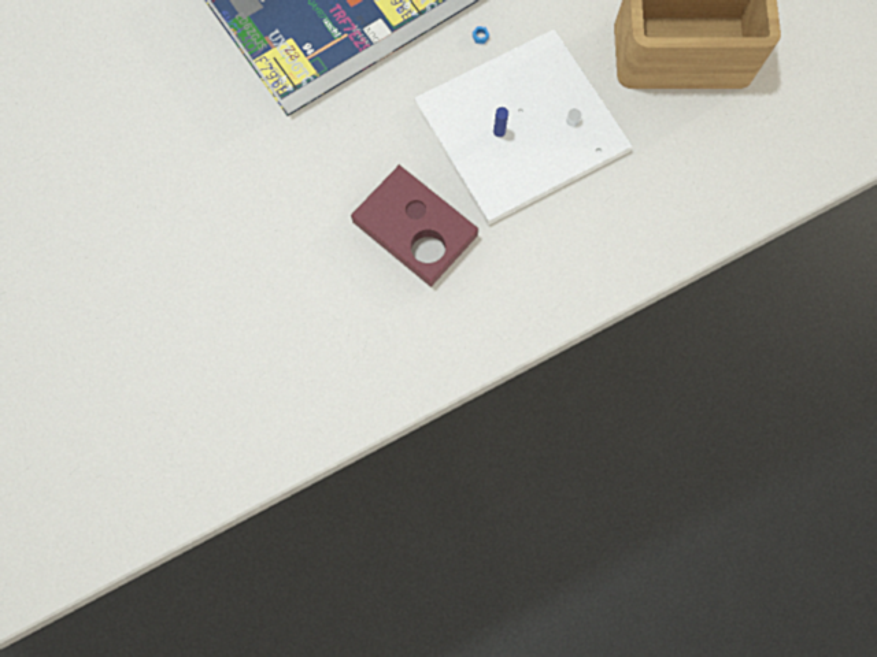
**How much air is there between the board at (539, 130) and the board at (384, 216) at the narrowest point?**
~1.2 centimetres

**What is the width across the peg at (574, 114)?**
~1.1 centimetres

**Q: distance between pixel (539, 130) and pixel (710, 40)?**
~14.4 centimetres

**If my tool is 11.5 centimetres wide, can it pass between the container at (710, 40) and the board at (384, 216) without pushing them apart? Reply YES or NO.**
YES

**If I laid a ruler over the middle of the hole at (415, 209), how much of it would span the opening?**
~1.6 centimetres

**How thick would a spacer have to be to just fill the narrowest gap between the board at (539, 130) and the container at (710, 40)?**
~2.6 centimetres

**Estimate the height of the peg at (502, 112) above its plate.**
~3.1 centimetres

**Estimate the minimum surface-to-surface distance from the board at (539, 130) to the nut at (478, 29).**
~2.0 centimetres

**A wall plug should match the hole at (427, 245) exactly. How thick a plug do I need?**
~2.7 centimetres

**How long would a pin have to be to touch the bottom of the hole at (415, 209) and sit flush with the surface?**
~0.4 centimetres

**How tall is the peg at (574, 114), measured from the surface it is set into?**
~1.0 centimetres

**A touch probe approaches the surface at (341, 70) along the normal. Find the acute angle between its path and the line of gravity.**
~90°

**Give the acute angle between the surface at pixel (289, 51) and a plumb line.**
~90°

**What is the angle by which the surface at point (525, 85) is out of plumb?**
~90°

